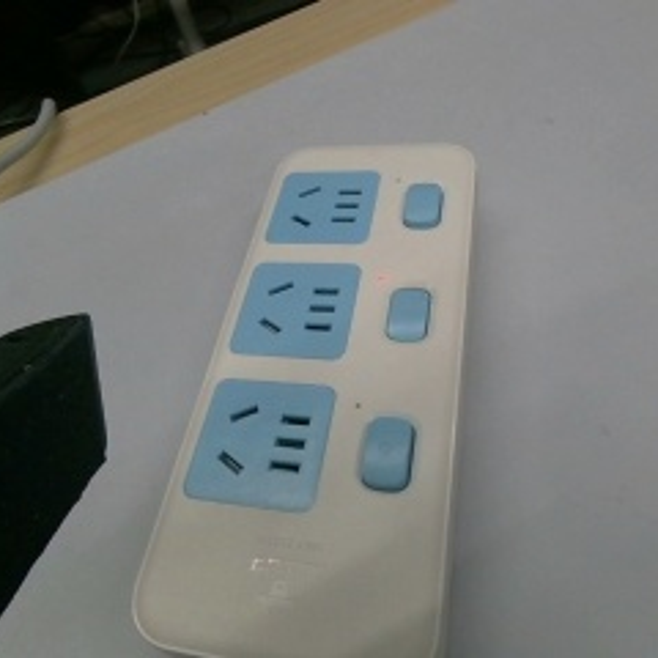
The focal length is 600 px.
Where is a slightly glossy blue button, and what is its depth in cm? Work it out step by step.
Pixel: (387, 445)
Endpoints: (383, 489), (392, 418)
Apparent size = √((392 − 383)² + (489 − 418)²) = 72 px
True size ≈ 1.7 cm
Distance from the camera = focal length × true size ÷ apparent size = 600 × 1.7 ÷ 72 = 14.2 cm
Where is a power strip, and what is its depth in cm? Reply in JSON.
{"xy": [294, 568], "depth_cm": 13.2}
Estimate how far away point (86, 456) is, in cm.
8.9
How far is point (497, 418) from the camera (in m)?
0.174
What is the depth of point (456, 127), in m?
0.253
